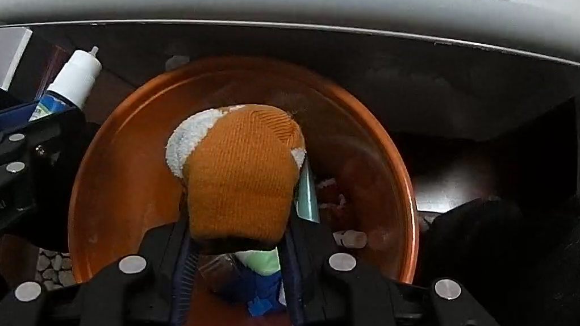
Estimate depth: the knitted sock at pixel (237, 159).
9.6 cm or so.
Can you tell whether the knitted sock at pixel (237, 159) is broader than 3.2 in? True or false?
False.
